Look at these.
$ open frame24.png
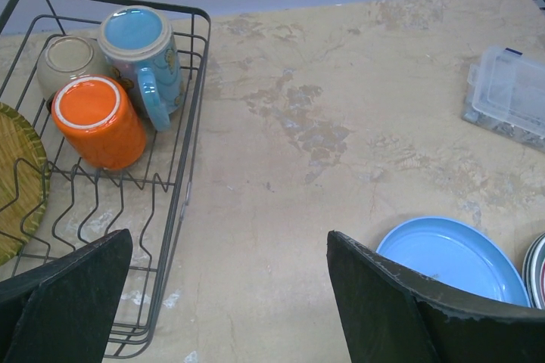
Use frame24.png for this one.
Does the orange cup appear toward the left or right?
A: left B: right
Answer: A
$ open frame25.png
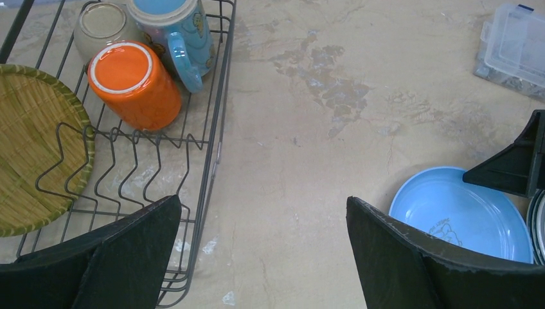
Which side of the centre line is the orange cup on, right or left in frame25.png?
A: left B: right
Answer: A
